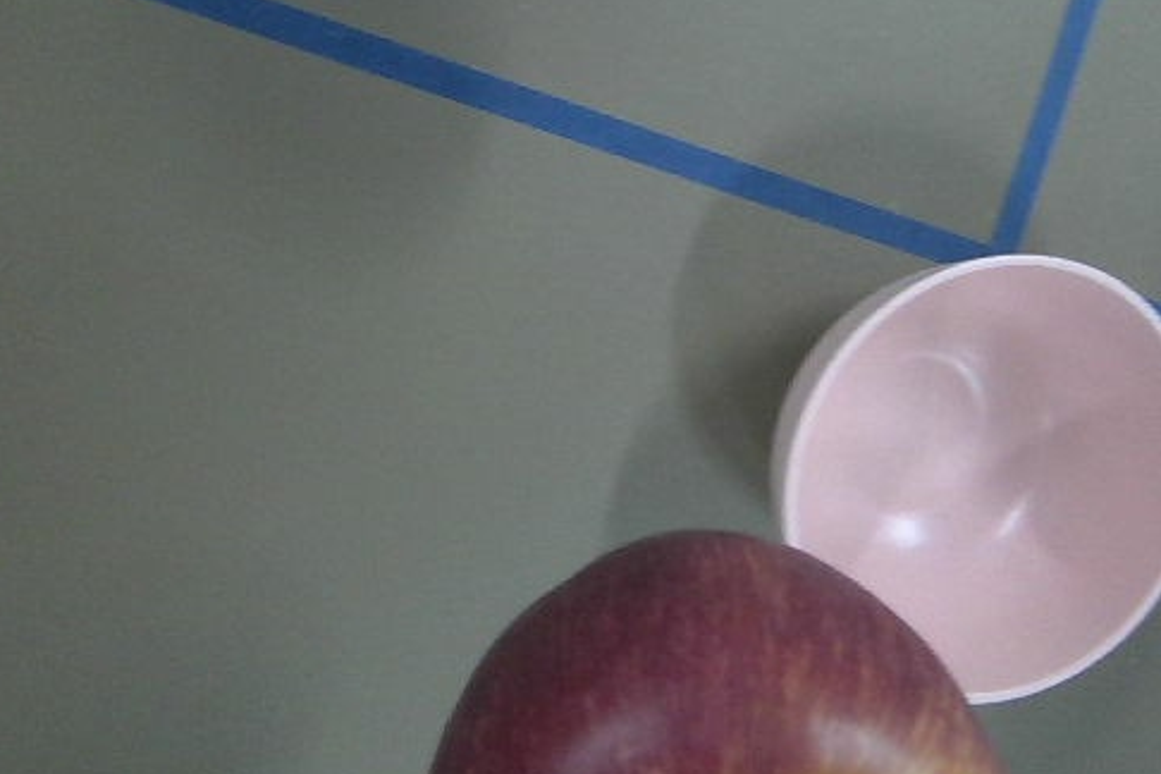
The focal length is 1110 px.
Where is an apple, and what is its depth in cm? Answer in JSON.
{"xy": [705, 682], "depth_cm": 13.7}
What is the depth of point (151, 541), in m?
0.308
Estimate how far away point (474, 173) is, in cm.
31.3
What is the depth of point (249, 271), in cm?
30.4
